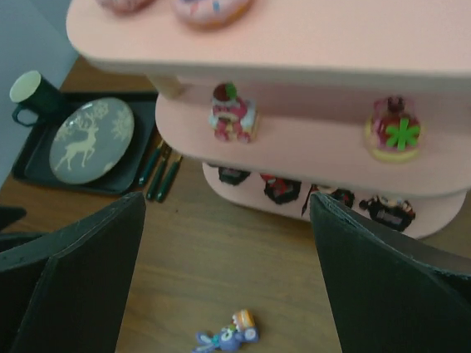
Find: distance between gripper tips and the bunny at (230, 338). Spell it out. Thirty-six centimetres.
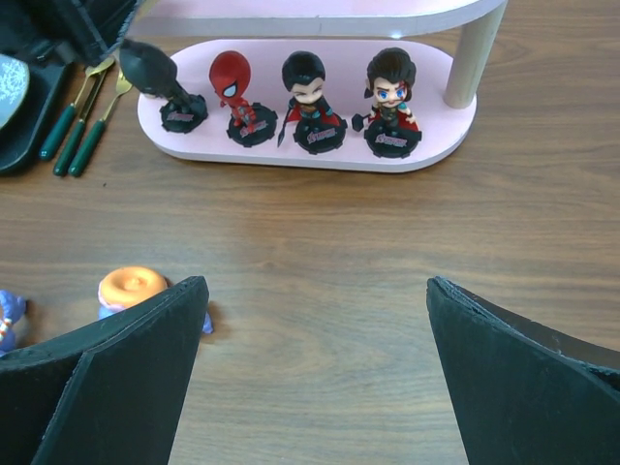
Find: distance between gripper tips and the purple-blue bunny at (12, 304). Spell it out. Thirty-eight centimetres.
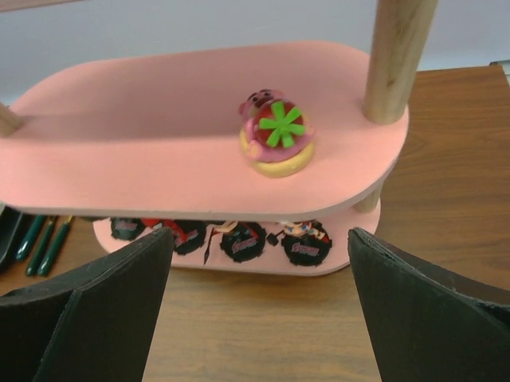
Find: distance between gripper tips and the green flower at (282, 126). Spell it out. Seven centimetres.
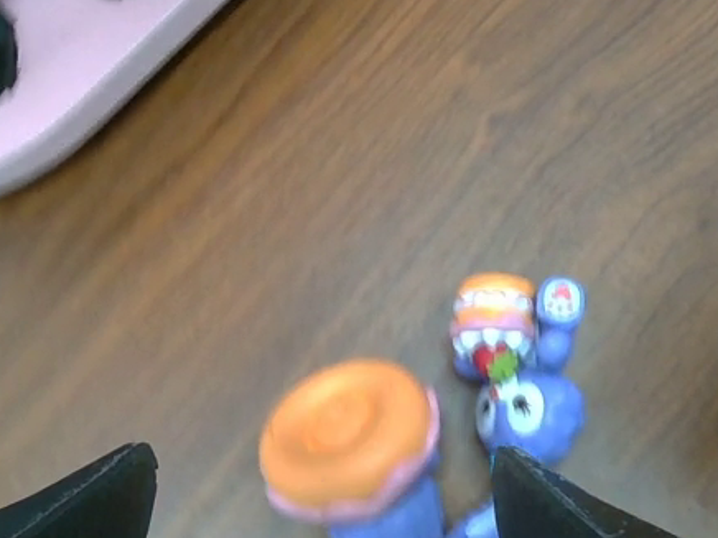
Find: distance between gripper tips and the orange hat at (349, 440). Spell it out. Five centimetres.
